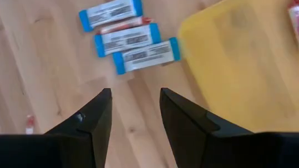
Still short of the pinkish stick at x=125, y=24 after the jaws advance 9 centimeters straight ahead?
Yep
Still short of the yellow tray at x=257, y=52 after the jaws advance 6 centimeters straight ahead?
Yep
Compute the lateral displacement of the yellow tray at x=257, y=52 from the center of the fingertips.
174 millimeters right
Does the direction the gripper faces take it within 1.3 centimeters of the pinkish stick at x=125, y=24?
Nope
